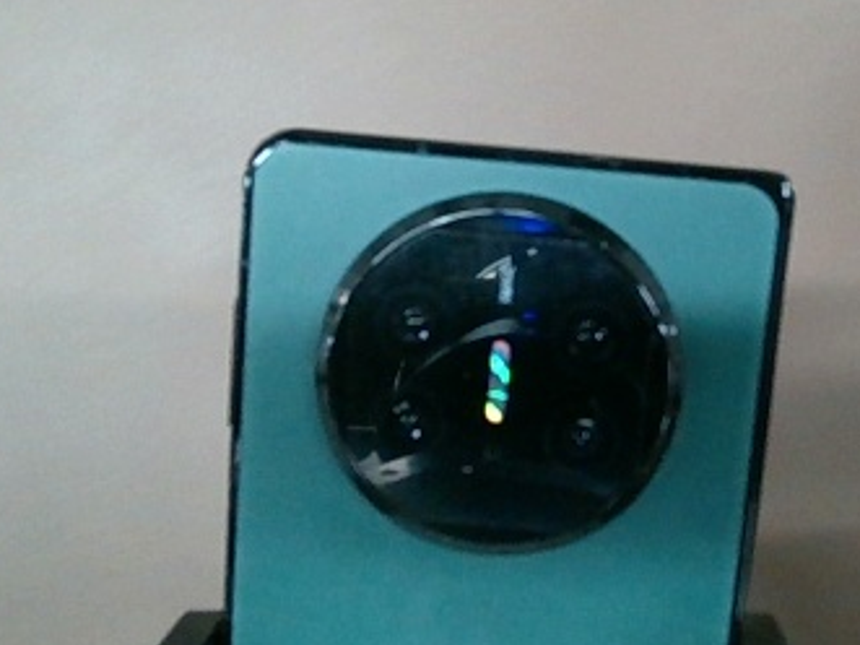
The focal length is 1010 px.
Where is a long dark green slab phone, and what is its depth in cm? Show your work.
Position in the image: (502, 355)
Opposite edges: (232, 517), (745, 552)
Size in the image = √((745 - 232)² + (552 - 517)²) = 514 px
Physical size ≈ 6.9 cm
Depth = focal length · physical size / size in the image = 1010 · 6.9 / 514 = 13.6 cm
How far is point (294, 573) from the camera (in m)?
0.136
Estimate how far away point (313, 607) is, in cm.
13.6
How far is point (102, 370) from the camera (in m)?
0.277
